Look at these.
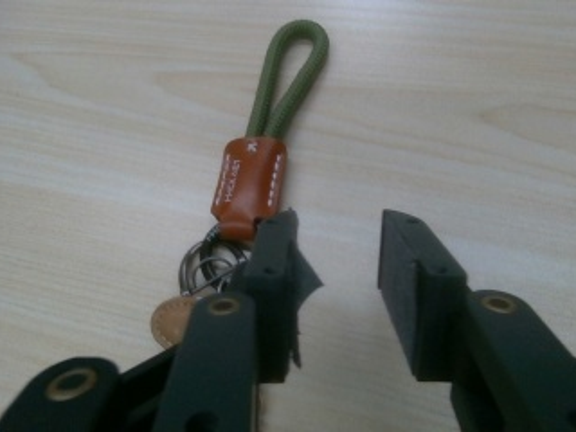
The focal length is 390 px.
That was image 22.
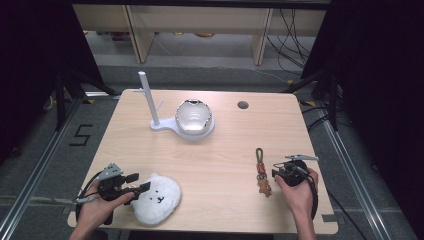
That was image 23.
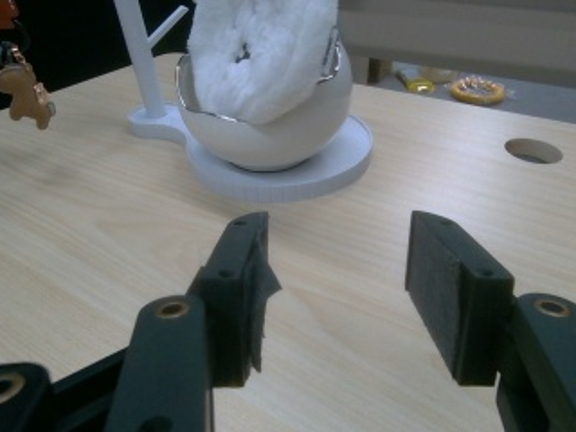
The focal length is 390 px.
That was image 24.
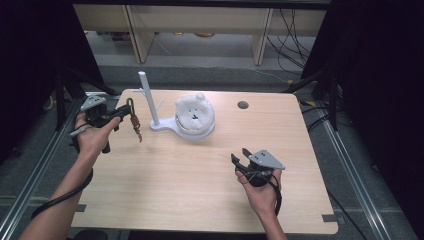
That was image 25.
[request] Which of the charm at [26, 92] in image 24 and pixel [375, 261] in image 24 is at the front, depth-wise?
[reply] pixel [375, 261] in image 24
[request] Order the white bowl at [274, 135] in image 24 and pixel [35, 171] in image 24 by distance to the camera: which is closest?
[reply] the white bowl at [274, 135] in image 24
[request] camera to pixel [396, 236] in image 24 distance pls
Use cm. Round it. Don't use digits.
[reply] twenty-seven centimetres
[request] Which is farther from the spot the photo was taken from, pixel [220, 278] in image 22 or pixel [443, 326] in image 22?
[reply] pixel [220, 278] in image 22
